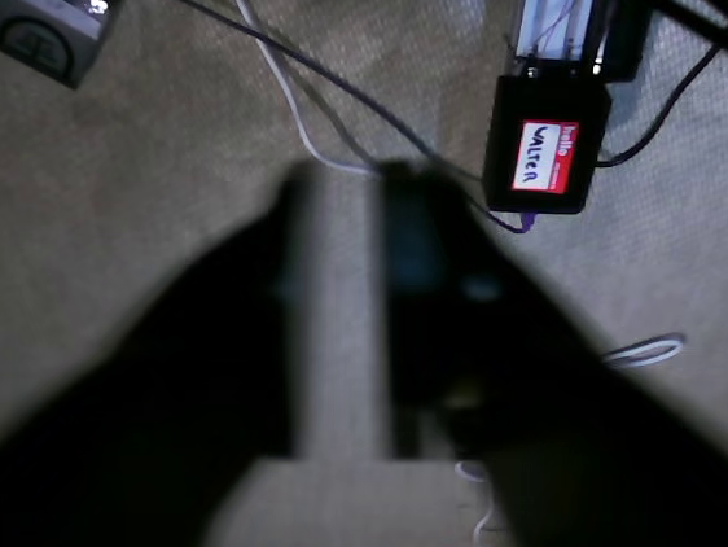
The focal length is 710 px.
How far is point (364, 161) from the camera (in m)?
0.783
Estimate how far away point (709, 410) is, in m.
1.038
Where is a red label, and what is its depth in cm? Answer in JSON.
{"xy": [546, 154], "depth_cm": 68.7}
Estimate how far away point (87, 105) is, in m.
0.759
